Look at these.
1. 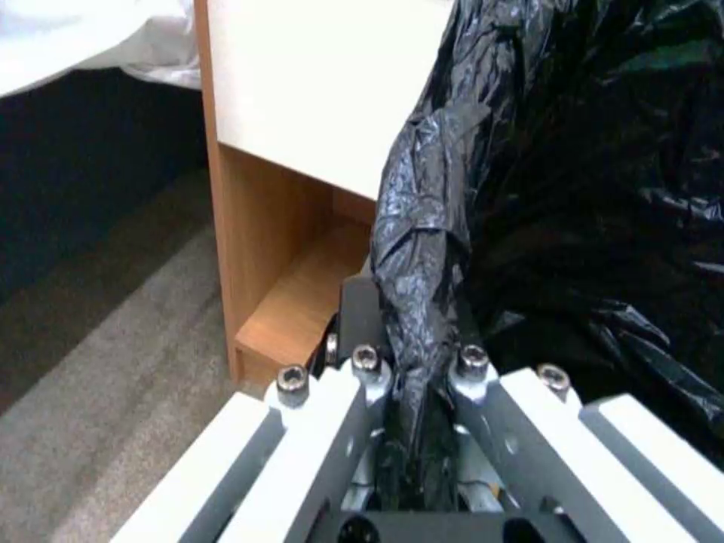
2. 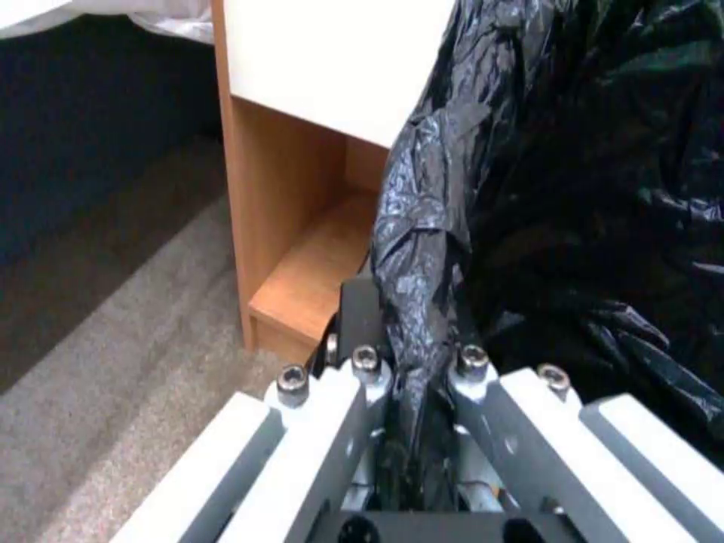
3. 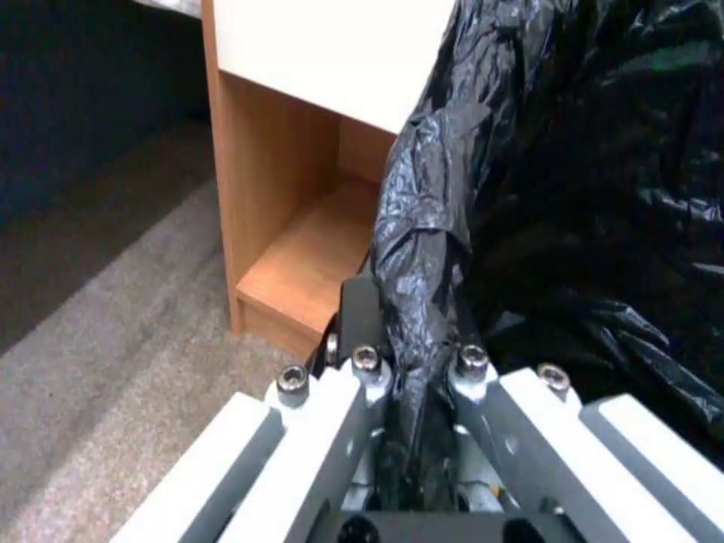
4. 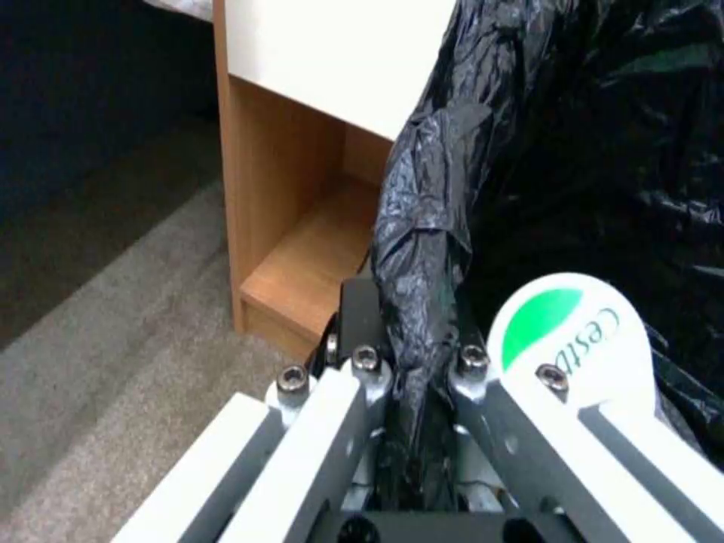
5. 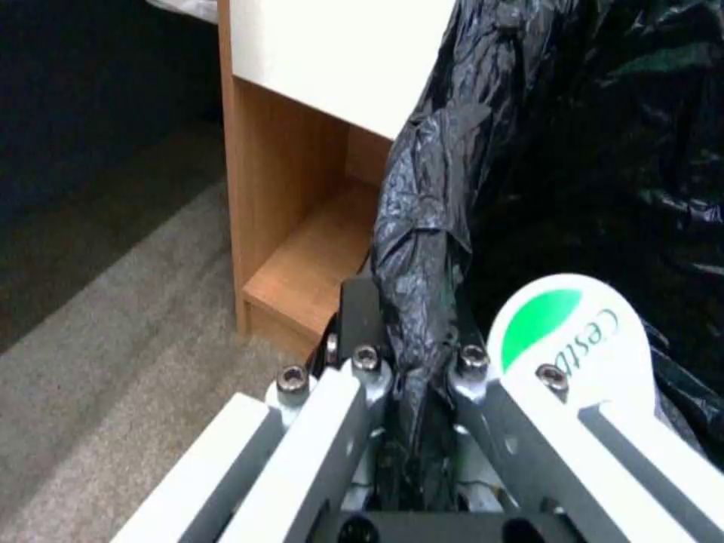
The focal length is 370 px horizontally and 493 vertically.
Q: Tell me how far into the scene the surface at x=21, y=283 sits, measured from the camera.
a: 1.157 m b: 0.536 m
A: b
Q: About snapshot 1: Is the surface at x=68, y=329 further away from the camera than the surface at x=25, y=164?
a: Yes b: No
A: a
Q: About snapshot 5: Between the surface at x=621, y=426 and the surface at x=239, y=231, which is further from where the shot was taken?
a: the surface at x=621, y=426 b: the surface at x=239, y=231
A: b
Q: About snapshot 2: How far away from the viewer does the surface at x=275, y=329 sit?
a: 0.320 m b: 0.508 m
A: b
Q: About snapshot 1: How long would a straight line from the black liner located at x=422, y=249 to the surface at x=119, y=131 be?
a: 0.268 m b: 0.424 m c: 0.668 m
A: b
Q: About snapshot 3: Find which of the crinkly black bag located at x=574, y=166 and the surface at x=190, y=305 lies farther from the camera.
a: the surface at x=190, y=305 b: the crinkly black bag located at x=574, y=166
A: a
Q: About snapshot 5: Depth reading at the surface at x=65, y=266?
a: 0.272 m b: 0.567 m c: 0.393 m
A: b
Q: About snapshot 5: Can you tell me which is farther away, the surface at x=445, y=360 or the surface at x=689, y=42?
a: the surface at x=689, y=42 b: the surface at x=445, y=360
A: a
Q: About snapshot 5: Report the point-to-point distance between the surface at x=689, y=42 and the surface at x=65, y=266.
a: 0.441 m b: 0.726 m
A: b
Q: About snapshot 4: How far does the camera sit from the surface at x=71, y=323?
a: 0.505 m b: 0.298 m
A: a
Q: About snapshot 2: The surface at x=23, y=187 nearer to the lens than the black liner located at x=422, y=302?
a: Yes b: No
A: b
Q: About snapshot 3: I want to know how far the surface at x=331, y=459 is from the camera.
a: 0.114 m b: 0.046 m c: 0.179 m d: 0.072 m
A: d
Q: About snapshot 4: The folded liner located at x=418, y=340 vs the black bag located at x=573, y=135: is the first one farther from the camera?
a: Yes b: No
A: b
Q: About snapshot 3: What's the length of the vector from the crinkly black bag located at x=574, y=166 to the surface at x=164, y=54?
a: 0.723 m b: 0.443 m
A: b
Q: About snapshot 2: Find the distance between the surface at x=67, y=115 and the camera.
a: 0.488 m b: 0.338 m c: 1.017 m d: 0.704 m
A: b
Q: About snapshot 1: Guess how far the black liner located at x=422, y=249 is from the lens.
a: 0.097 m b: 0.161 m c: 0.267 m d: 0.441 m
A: a
